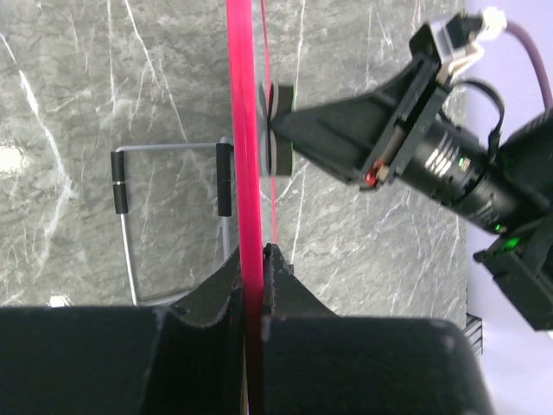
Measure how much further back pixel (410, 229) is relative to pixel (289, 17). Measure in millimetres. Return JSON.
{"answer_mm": 178}

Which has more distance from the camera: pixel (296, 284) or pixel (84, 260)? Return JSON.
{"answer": "pixel (84, 260)"}

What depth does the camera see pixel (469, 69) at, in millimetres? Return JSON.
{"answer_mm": 602}

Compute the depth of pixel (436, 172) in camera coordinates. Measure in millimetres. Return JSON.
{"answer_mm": 259}

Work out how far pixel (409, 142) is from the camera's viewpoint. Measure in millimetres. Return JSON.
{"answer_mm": 245}

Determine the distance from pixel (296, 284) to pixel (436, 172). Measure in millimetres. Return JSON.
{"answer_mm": 207}

